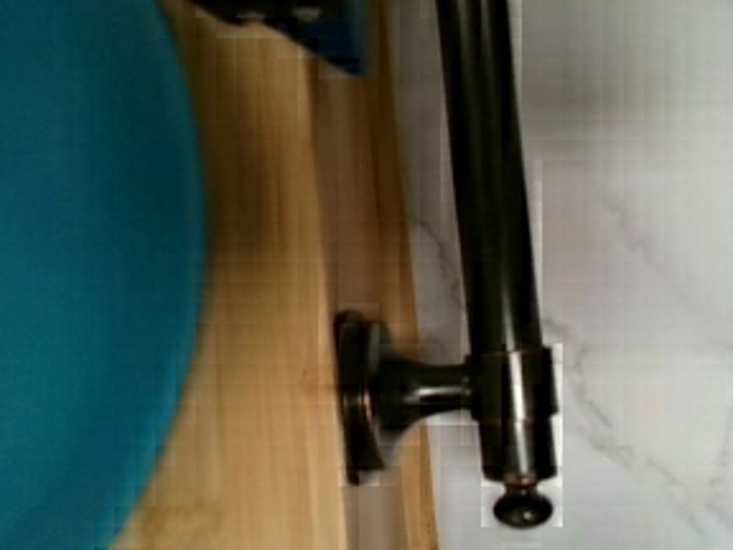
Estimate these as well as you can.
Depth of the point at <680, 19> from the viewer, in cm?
29.6
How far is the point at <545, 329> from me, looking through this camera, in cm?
30.4
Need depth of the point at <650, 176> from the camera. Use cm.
29.6
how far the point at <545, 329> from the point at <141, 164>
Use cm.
17.6
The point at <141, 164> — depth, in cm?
18.6
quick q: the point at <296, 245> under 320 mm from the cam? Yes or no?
Yes
